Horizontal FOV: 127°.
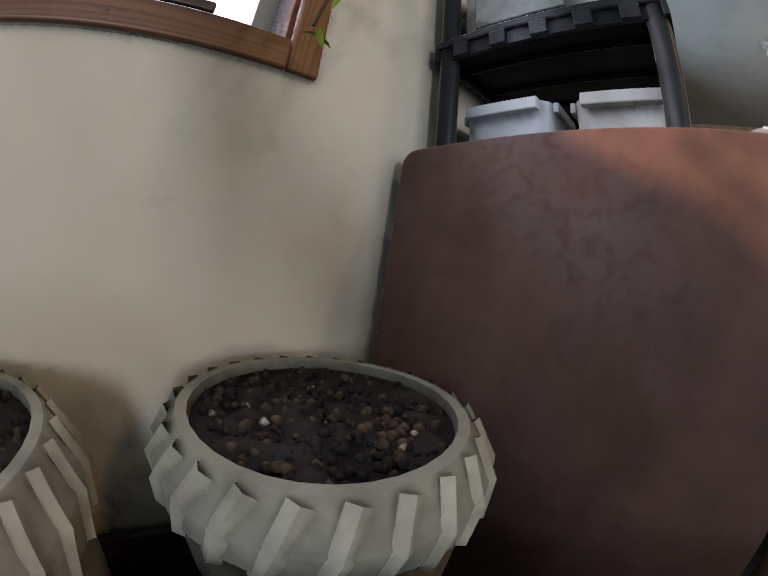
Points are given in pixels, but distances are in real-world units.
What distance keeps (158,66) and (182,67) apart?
0.114 feet

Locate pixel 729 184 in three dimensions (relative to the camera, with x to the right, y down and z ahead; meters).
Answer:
(0.366, -0.110, 0.225)

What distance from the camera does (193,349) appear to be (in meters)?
0.425

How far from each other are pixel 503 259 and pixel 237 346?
0.392 metres

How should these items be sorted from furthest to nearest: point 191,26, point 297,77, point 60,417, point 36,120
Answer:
point 297,77
point 191,26
point 36,120
point 60,417

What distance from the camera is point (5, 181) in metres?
0.217

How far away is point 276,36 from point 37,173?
1.262ft

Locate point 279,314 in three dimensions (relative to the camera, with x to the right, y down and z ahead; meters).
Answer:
(-0.159, 0.040, 0.513)

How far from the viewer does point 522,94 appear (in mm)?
752

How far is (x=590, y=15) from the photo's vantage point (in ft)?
1.234

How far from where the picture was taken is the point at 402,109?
622 mm

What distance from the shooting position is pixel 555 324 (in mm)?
378

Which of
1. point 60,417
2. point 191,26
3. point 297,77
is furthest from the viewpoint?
point 297,77

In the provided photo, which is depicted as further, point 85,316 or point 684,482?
point 85,316

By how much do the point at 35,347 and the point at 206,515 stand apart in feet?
1.091

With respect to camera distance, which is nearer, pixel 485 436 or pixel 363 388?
pixel 485 436

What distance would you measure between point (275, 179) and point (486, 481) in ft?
1.525

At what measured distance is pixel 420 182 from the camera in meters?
0.555

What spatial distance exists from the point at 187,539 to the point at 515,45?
91.0 cm

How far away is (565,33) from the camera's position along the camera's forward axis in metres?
0.463

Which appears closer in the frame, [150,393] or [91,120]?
[91,120]

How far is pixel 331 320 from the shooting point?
0.581 m

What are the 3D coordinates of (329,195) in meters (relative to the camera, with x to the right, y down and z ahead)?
(-0.088, -0.150, 0.544)
